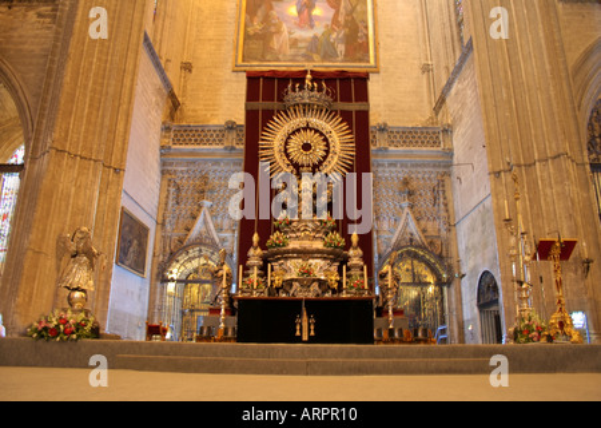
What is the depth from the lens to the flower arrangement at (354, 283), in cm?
887.5
